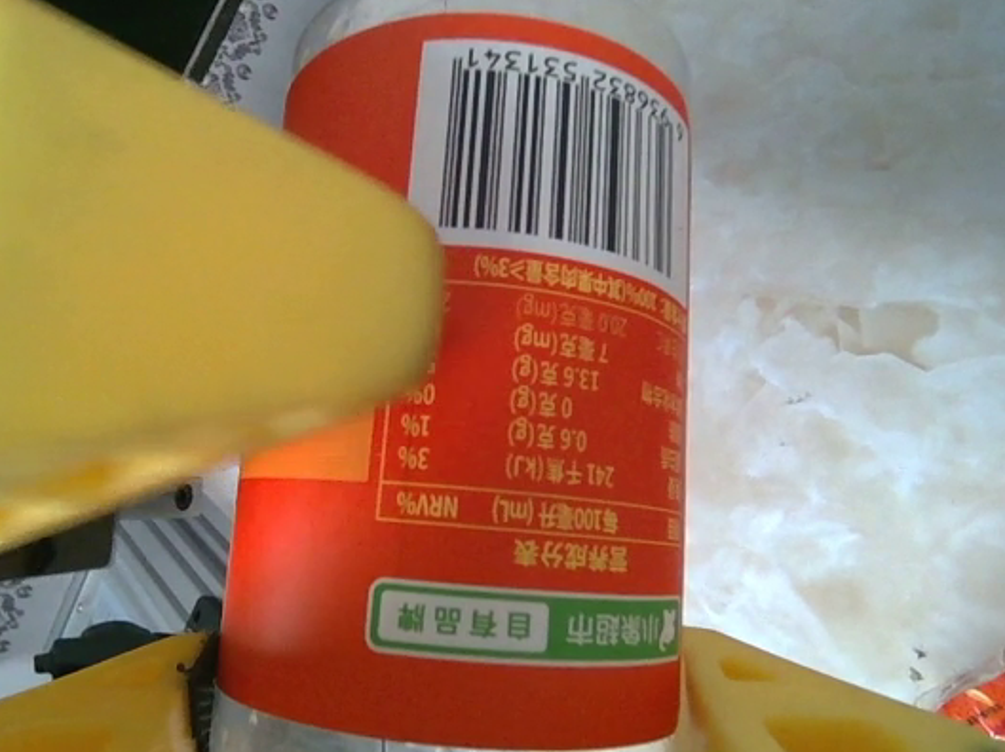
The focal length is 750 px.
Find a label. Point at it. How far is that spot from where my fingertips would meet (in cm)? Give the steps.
Where the fingertips would meet: pixel (440, 675), depth: about 9.3 cm
Label: pixel (458, 561), depth: about 7.1 cm
Forward = object depth - fingertip depth = 7.1 - 9.3 = -2.2 cm
Right of the fingertips: about 0.2 cm
Down from the fingertips: about -1.9 cm
Total distance = sqrt(forward^2 + right^2 + down^2) = sqrt((-2.2)^2 + 0.2^2 + (-1.9)^2) = 2.9 cm
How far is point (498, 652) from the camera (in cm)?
7.0
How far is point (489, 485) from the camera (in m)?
0.073
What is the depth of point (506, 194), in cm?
7.8
